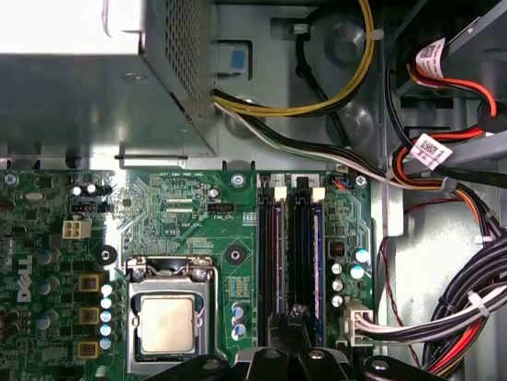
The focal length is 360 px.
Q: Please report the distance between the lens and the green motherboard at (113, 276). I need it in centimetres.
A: roughly 20.9 centimetres
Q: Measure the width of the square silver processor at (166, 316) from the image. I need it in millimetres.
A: roughly 31 millimetres
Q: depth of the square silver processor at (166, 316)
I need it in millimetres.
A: roughly 204 millimetres
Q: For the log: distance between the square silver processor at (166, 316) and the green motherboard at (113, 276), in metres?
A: roughly 0.039 metres
